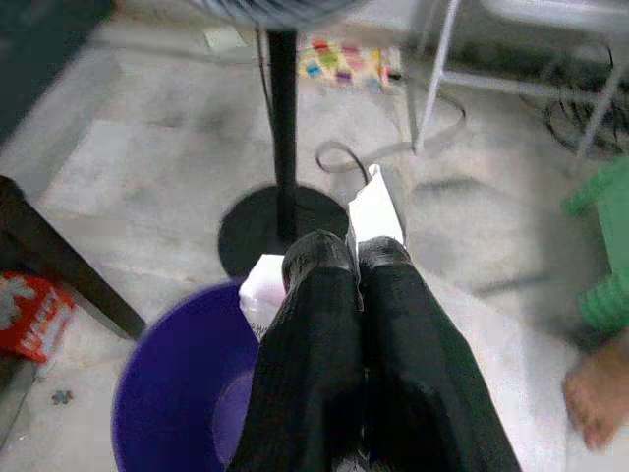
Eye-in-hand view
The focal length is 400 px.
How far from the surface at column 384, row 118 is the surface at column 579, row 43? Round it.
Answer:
Around 58 cm
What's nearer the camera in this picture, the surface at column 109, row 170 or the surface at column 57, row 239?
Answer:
The surface at column 57, row 239
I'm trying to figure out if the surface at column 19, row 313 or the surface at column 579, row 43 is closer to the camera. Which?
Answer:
The surface at column 19, row 313
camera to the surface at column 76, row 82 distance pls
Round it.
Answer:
Around 101 cm
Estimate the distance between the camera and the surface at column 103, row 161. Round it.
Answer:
Around 91 cm
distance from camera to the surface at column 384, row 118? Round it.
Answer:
Around 102 cm
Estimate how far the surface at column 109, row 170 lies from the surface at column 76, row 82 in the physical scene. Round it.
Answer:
Around 31 cm
